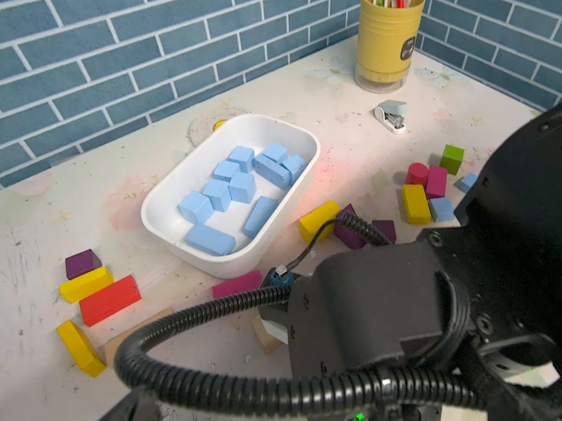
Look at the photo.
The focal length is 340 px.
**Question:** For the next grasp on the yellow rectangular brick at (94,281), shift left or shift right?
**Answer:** left

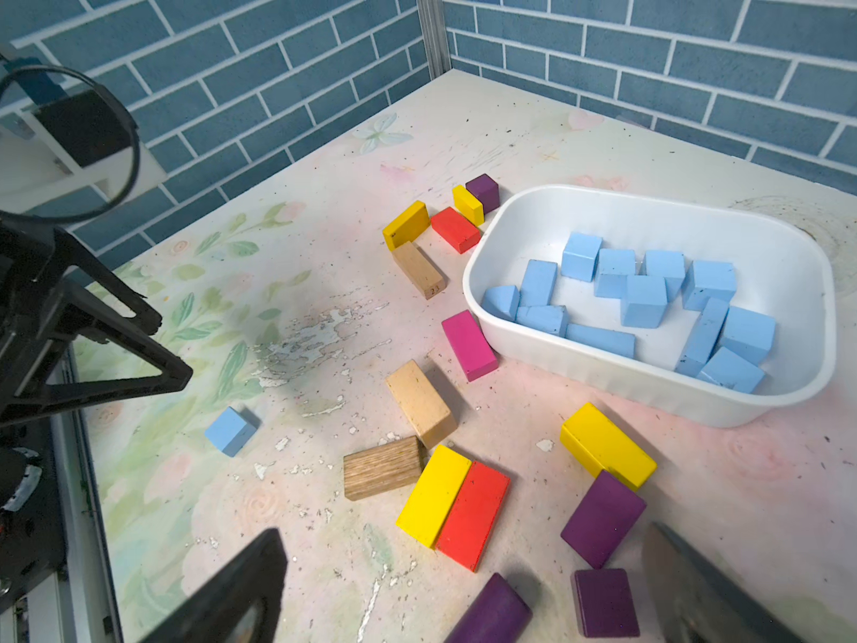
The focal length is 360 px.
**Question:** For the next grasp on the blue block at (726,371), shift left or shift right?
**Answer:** right

